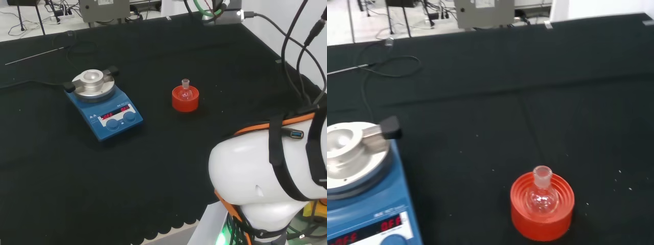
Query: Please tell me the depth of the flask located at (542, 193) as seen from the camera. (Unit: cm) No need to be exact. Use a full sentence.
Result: Relative to the camera, the flask located at (542, 193) sits at a depth of 46 cm.
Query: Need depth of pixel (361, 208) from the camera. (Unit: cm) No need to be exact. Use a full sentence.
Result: The camera depth at pixel (361, 208) is 46 cm.
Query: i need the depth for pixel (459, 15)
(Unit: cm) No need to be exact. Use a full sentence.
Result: Along the camera's viewing axis, pixel (459, 15) is 238 cm out.
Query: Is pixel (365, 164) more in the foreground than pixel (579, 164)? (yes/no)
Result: yes
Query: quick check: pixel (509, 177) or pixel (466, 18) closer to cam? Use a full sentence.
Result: Comparing how far pixel (509, 177) and pixel (466, 18) are from the camera, the nearer is pixel (509, 177).
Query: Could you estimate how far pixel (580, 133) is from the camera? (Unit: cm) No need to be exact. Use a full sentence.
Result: Pixel (580, 133) sits 63 cm from the camera.
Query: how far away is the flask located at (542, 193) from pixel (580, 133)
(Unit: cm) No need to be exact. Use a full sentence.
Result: The actual distance between pixel (580, 133) and the flask located at (542, 193) is close to 22 cm.
